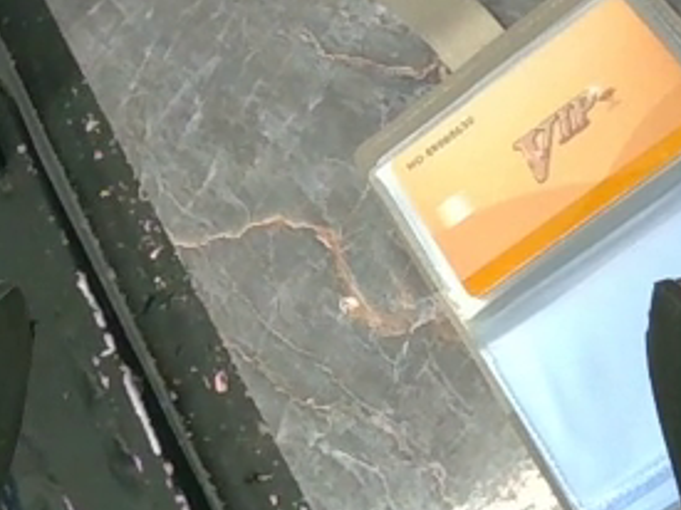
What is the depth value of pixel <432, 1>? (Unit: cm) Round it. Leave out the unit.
35
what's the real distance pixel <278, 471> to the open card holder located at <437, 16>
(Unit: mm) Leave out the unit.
152
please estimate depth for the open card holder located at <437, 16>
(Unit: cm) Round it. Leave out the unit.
34
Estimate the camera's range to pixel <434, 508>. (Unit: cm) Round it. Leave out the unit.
30
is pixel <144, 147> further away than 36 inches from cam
Nope
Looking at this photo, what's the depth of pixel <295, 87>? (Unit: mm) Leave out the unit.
372
